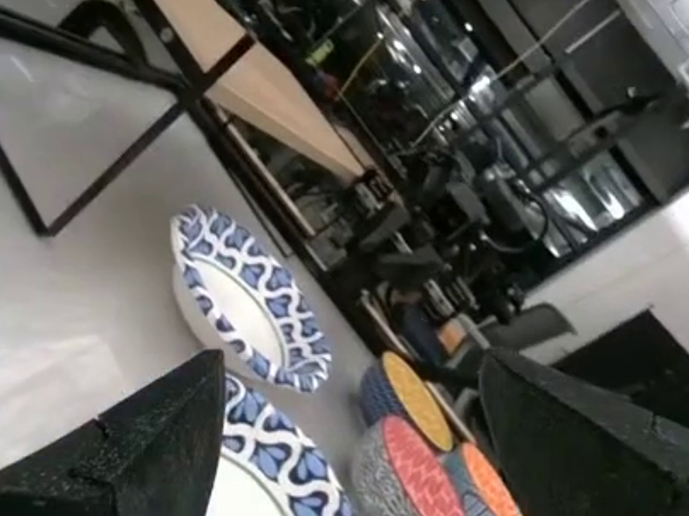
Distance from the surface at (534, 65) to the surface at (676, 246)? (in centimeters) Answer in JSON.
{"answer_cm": 176.7}
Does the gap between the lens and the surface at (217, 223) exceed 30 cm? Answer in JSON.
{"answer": true}
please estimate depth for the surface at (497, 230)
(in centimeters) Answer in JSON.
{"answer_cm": 65.0}
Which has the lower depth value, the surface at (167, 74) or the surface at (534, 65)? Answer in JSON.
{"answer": "surface at (167, 74)"}
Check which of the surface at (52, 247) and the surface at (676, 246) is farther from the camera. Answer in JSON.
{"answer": "surface at (676, 246)"}
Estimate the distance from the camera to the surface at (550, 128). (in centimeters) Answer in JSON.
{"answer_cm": 428.6}
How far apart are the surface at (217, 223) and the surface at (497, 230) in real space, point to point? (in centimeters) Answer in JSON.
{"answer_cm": 33.0}
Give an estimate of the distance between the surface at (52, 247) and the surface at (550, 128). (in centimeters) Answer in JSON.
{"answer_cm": 441.1}
